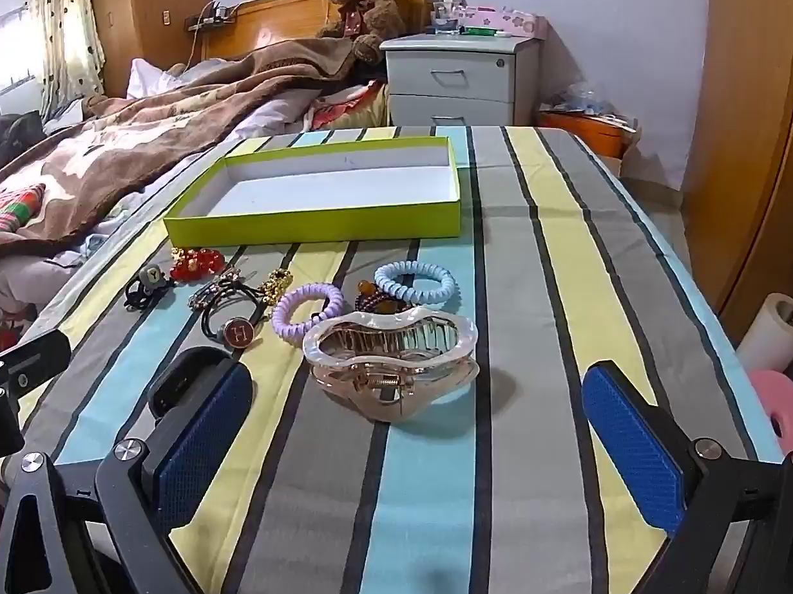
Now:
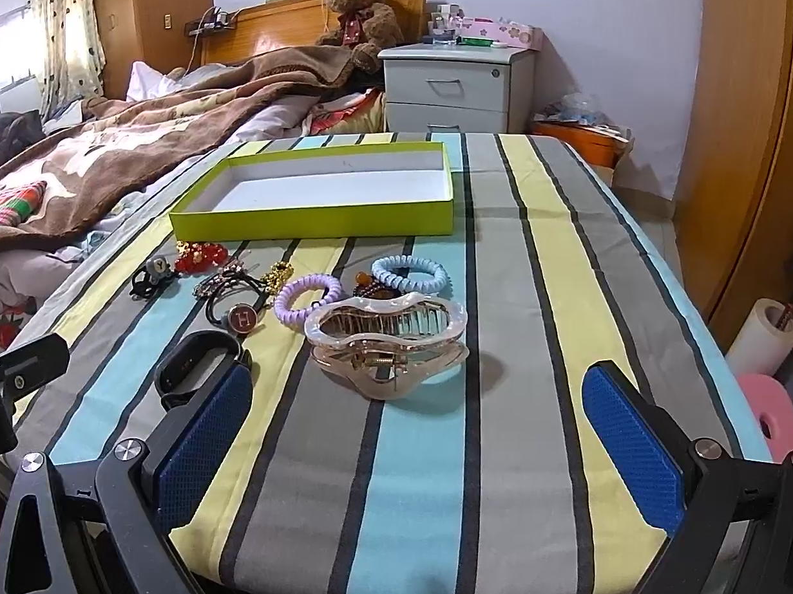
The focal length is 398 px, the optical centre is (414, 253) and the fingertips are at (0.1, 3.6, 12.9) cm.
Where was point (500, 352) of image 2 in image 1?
[512, 368]
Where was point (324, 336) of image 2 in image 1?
[324, 355]
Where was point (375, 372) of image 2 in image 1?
[378, 394]
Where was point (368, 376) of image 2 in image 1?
[371, 397]
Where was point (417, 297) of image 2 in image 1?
[423, 311]
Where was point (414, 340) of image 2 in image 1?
[421, 359]
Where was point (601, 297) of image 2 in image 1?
[617, 304]
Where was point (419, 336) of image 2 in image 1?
[426, 353]
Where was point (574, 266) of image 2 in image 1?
[589, 269]
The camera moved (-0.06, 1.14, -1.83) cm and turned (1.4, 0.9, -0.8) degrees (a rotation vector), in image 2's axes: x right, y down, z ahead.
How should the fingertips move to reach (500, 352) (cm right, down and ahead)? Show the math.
In image 1: (512, 368)
Lens distortion: too large to triangulate
Estimated depth ≈ 23.5 cm
Right of the camera ≈ 5.3 cm
Down from the camera ≈ 6.1 cm
Offset = (right, down, depth) - fingertips = (5.3, 6.1, 23.5) - (0.1, 3.6, 12.9) = (5.2, 2.5, 10.6) cm
Between the fingers? no
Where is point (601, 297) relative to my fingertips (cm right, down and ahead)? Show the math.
In image 1: (617, 304)
Lens distortion: too large to triangulate
Estimated depth ≈ 27.1 cm
Right of the camera ≈ 13.9 cm
Down from the camera ≈ 3.2 cm
Offset = (right, down, depth) - fingertips = (13.9, 3.2, 27.1) - (0.1, 3.6, 12.9) = (13.8, -0.4, 14.2) cm
Between the fingers? no
